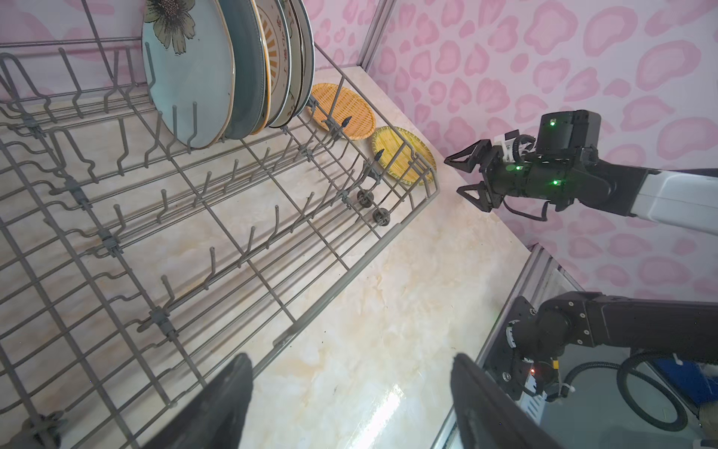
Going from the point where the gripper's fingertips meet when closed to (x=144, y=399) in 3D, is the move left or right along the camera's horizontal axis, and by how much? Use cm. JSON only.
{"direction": "left", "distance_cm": 20.7}

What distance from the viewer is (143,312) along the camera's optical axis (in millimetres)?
289

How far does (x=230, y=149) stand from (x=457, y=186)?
1.790ft

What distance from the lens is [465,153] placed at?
0.506 meters

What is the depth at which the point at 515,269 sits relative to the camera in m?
0.593

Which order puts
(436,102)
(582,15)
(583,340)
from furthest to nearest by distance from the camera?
(436,102), (582,15), (583,340)

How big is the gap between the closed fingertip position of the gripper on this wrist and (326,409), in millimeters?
284

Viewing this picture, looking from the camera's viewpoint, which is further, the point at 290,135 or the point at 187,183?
the point at 290,135

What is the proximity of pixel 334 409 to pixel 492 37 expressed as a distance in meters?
0.772

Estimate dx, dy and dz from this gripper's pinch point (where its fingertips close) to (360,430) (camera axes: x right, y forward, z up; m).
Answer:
(0.015, 0.229, -0.197)

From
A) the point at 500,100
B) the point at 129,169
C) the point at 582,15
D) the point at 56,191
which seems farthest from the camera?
the point at 500,100

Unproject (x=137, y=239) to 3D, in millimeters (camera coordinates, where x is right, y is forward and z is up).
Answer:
(-267, 317, -17)

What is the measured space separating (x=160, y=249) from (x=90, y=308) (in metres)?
0.086

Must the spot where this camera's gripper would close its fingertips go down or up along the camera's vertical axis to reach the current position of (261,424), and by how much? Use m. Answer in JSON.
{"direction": "down", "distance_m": 0.165}

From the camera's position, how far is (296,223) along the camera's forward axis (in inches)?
15.25

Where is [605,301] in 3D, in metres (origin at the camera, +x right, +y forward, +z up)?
(0.363, 0.354, -0.101)

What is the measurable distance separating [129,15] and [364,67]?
605 mm

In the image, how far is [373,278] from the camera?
1.430 ft

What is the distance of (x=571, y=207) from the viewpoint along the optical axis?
1.984ft

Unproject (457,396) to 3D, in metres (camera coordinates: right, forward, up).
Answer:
(0.038, 0.089, -0.057)

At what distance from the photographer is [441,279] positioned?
494 mm

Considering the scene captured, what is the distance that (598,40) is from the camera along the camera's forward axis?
0.481 meters

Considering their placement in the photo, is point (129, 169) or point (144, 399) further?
point (129, 169)

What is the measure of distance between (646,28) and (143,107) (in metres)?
0.868

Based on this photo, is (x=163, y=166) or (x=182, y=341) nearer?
(x=182, y=341)

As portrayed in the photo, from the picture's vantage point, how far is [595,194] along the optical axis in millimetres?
336

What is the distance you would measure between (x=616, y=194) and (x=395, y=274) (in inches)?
12.51
